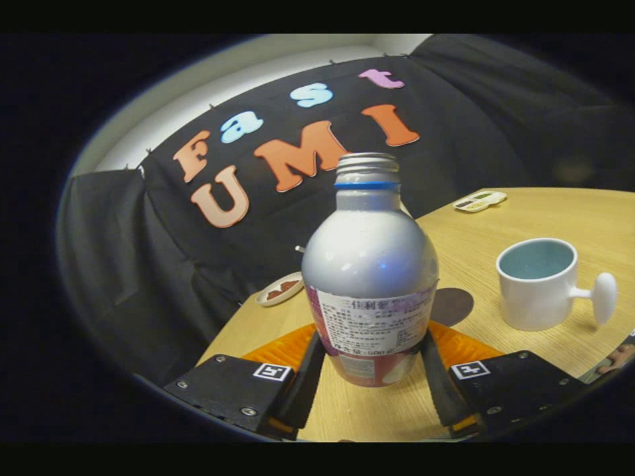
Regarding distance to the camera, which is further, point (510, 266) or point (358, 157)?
point (510, 266)

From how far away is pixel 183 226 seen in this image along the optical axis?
84.0cm

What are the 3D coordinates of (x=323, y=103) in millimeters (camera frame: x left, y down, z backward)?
(10, -544, -641)

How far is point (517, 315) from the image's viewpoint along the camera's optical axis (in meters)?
0.111

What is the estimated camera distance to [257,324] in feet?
1.675

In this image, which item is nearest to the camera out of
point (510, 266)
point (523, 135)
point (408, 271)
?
point (408, 271)

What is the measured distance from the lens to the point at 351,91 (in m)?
0.612

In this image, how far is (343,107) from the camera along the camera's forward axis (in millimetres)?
635

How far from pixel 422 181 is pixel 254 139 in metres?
0.623

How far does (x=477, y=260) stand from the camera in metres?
0.253

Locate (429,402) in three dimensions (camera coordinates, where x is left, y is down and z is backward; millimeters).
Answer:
(-78, 151, -108)

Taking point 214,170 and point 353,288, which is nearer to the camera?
point 353,288

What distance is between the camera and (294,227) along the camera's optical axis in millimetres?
776

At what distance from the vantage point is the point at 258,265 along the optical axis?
0.838m

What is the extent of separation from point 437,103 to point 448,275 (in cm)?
75.1

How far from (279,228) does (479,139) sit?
0.852 metres

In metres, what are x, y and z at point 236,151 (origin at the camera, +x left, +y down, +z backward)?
(0.322, -0.366, -0.729)

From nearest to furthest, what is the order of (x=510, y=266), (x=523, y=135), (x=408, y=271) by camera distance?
(x=408, y=271) → (x=510, y=266) → (x=523, y=135)

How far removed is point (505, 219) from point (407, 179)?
0.418 m

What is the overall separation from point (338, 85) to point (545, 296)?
2.877ft

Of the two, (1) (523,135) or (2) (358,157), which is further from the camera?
(1) (523,135)

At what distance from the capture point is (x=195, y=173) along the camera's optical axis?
2.533 ft

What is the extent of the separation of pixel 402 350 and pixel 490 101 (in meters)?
1.051
